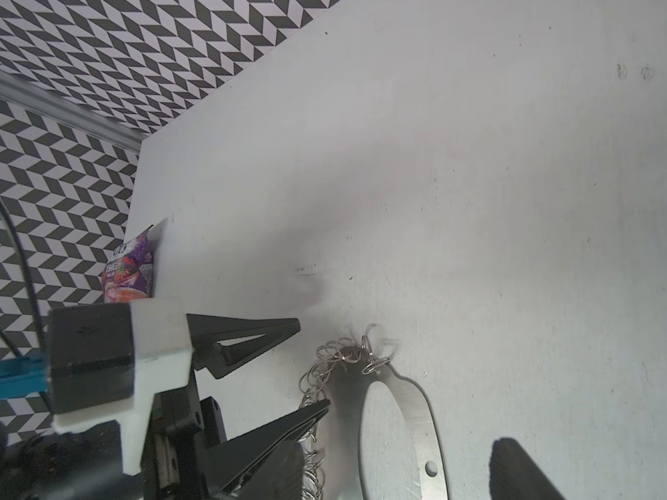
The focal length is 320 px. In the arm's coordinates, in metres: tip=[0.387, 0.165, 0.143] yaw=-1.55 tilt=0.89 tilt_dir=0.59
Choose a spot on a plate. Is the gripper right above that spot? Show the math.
Plate: pixel (425, 430)
Where the gripper would land: (498, 401)
Error right in the image ≈ -0.048 m
Error up in the image ≈ -0.020 m
Image right, in the arm's axes = (cos(yaw), sin(yaw)) = (cos(-1.55), sin(-1.55)) = (0.021, -1.000)
Image up, in the arm's axes = (-sin(yaw), cos(yaw)) = (1.000, 0.021)
Move = error right * image right + error up * image up = -0.048 * (0.021, -1.000) + (-0.020) * (1.000, 0.021) = (-0.021, 0.048) m
Goal = tip + move = (0.387, 0.165) + (-0.021, 0.048) = (0.366, 0.213) m
Distance to move = sqrt((-0.021)^2 + 0.048^2) = 0.052 m
Lined up (within 0.02 m)? 0.052 >= 0.02, so no
